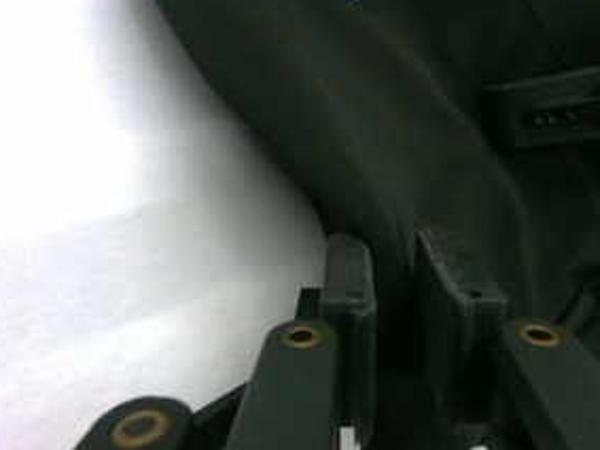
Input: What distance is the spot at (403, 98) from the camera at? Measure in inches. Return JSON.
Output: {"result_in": 6.3}
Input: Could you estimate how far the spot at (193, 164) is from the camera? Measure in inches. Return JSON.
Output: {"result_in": 5.6}
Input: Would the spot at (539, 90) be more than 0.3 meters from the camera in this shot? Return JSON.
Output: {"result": false}
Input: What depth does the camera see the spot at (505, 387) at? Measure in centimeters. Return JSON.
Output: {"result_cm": 6.2}
